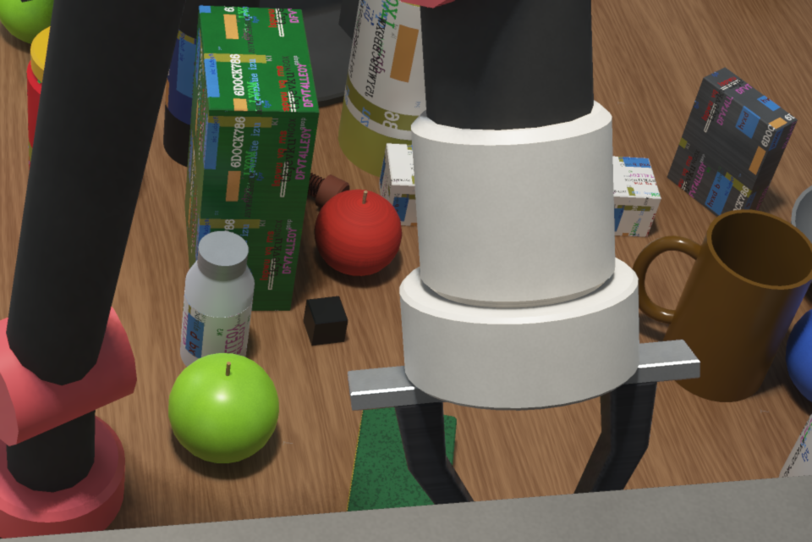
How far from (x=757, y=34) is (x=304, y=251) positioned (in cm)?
51.1

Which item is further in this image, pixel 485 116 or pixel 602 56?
pixel 602 56

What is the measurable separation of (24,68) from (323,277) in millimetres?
302

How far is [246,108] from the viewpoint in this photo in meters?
0.892

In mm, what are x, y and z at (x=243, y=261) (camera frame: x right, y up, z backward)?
(-98, 6, -916)

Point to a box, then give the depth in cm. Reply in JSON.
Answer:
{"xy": [730, 145], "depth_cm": 112.0}

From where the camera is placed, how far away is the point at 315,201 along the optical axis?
108.6 centimetres

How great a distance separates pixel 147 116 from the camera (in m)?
0.621

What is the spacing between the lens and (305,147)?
3.018 feet

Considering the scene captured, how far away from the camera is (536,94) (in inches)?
16.59

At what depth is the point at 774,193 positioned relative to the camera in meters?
1.191

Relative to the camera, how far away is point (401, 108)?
108.4 cm

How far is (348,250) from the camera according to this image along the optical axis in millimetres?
1019

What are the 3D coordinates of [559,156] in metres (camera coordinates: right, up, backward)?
(0.043, 0.032, -0.424)

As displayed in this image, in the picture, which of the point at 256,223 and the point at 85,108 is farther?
the point at 256,223

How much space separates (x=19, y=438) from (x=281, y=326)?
0.260 metres

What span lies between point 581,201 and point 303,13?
2.778 ft

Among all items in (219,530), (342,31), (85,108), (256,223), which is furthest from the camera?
(342,31)
